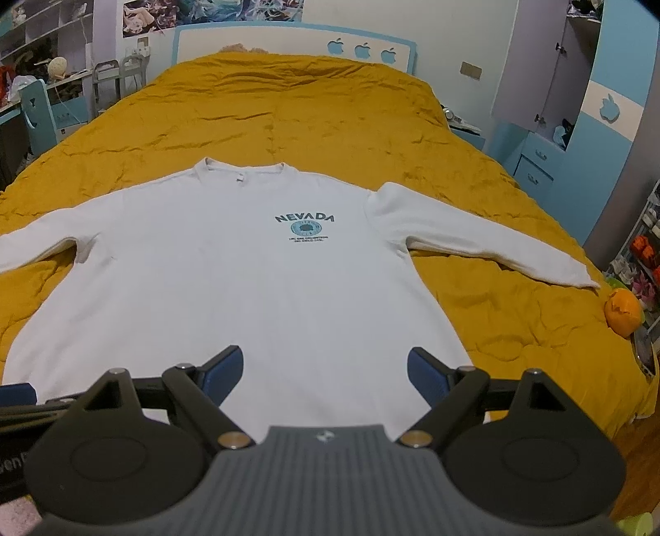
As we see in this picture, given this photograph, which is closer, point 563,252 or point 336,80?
point 563,252

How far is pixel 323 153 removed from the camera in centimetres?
76.1

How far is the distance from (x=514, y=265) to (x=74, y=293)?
0.74 metres

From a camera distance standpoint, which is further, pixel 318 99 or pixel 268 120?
pixel 318 99

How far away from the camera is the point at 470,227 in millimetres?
572

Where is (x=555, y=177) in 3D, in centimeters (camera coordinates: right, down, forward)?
(137.6, -62.1, 142.3)

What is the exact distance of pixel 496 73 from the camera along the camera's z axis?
5.516 ft

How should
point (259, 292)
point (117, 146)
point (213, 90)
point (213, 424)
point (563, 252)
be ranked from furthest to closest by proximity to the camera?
1. point (213, 90)
2. point (117, 146)
3. point (563, 252)
4. point (259, 292)
5. point (213, 424)

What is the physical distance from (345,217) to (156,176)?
1.424ft

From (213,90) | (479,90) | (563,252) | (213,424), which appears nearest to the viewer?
(213,424)

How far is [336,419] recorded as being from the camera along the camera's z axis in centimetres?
26.8

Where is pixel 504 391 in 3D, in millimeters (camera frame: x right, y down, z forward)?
(55, 35, 81)

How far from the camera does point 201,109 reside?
1086mm

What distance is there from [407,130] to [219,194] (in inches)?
33.70

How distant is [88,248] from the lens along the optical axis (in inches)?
14.81

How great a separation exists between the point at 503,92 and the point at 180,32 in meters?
2.14

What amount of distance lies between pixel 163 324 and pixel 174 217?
23.2 cm

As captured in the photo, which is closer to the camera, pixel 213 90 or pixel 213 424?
pixel 213 424

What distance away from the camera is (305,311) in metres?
0.37

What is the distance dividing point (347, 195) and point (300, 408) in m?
0.43

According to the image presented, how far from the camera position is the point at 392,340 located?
34.8 cm

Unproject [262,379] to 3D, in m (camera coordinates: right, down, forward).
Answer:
(-0.064, 0.098, 0.290)

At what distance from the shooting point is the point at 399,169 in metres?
0.73
